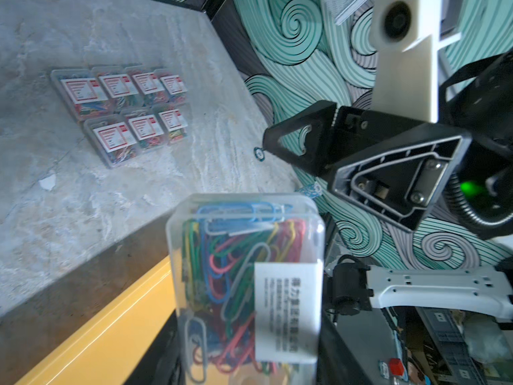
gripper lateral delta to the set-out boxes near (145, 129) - 16.6 cm to the left.
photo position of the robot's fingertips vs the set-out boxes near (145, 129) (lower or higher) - Lower.
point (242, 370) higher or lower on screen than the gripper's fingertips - Lower.
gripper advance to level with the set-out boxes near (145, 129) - 30.7 cm.
